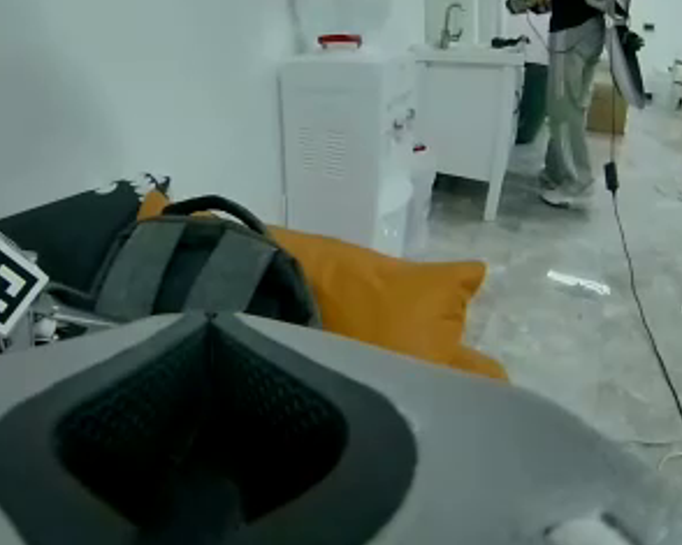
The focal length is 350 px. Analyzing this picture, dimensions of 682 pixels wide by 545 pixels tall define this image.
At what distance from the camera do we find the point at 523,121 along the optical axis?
2561 millimetres

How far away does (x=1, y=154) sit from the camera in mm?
360

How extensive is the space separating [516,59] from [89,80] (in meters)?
1.671

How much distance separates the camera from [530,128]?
2640 millimetres

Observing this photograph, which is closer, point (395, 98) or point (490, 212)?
point (395, 98)

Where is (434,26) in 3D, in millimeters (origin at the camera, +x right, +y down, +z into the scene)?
(830, -1719, 2293)

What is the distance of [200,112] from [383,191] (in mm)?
502

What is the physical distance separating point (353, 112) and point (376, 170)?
5.98 inches

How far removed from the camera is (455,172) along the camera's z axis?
5.914ft

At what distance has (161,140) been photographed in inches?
24.18

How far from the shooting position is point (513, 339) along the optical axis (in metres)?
1.298

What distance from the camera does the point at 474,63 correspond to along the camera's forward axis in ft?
4.748

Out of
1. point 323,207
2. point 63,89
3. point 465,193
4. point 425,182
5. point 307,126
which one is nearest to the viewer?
point 63,89

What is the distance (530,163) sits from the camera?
7.950 ft

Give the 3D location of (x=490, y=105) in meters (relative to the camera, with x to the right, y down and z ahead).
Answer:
(0.728, -0.700, 1.544)

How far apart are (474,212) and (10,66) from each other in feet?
6.595

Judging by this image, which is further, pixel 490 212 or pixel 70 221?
pixel 490 212
